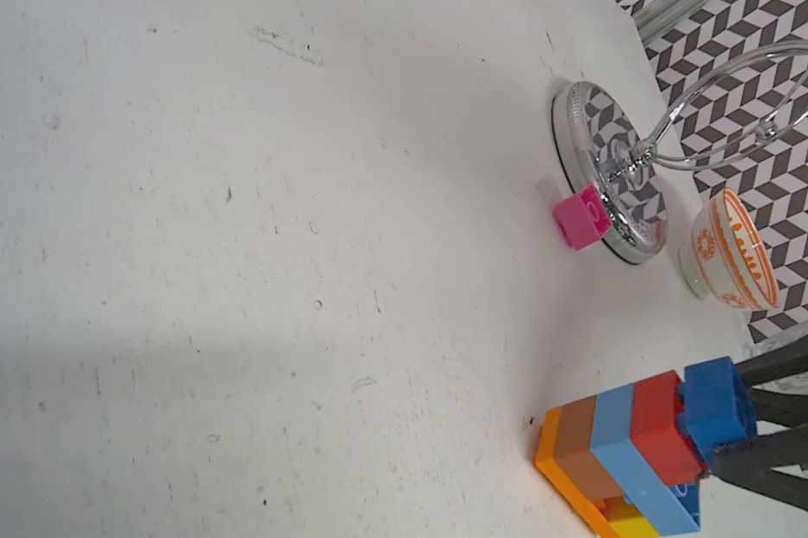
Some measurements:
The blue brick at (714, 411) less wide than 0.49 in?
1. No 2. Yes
1
